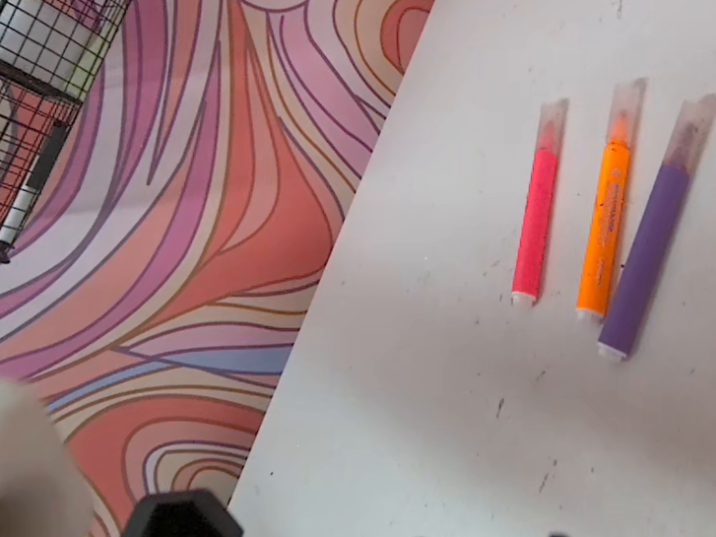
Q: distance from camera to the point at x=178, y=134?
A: 0.683 m
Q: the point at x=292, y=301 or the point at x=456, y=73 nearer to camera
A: the point at x=456, y=73
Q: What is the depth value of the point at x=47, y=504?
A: 0.071 m
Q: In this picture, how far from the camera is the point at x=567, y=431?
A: 0.338 m
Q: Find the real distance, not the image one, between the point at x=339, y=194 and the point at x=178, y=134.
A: 0.173 m
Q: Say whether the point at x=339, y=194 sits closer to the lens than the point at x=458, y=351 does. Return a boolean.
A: false
